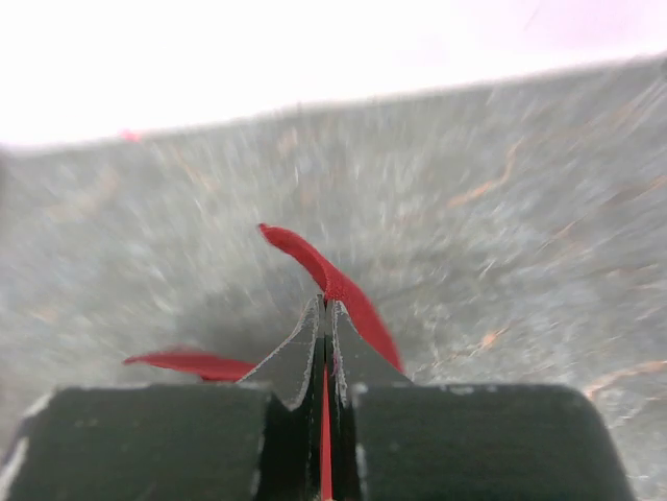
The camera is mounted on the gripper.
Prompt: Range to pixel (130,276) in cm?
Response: Close to 56.1 centimetres.

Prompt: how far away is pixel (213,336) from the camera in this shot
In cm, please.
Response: That's 51.8 centimetres.

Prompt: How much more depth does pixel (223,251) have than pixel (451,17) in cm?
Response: 9.2 centimetres, approximately.

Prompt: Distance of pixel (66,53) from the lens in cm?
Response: 47.8 centimetres from the camera.

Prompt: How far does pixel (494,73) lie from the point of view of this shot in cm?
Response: It's about 54.6 centimetres away.

